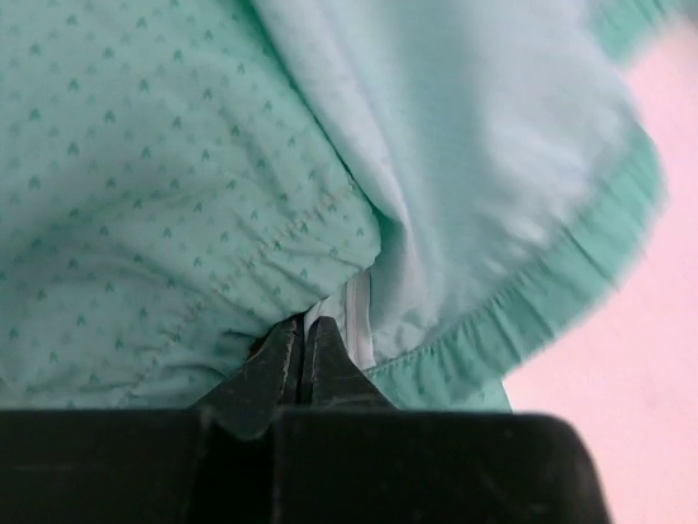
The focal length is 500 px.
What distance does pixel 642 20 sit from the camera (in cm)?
18.4

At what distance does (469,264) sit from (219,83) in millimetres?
87

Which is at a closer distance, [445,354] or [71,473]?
[71,473]

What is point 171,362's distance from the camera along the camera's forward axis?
117 mm

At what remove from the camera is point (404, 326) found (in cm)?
14.6

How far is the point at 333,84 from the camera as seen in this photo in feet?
0.432

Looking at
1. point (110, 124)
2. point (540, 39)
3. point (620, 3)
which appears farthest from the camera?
point (620, 3)

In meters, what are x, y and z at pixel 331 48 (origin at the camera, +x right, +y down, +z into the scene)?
(-0.005, -0.056, 0.131)

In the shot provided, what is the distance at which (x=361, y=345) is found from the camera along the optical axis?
14.2 centimetres

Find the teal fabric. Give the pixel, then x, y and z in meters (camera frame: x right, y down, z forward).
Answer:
(124, 152), at (-0.052, -0.025, 0.113)

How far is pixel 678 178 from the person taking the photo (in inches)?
7.70

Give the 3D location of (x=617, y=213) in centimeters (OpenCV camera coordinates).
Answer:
(8.8, -1.6, 16.7)

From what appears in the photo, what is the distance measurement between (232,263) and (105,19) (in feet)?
0.215

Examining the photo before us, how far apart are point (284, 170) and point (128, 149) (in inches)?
1.46

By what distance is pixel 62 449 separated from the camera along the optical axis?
0.106 feet

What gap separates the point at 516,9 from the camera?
6.05 inches

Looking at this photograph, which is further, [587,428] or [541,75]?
[587,428]

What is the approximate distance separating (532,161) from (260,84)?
8.3 cm
